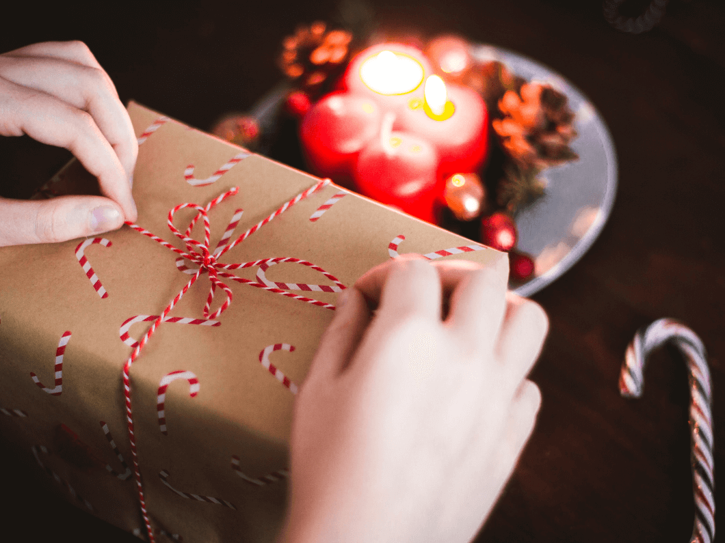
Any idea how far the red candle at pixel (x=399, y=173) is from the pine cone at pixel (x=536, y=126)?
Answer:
approx. 10.2 centimeters
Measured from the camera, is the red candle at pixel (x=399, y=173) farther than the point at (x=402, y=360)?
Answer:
yes
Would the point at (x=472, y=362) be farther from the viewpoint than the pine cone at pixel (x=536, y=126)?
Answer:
no
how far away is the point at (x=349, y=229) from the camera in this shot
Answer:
approx. 27.2 centimeters
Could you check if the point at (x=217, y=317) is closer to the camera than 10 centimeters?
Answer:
no
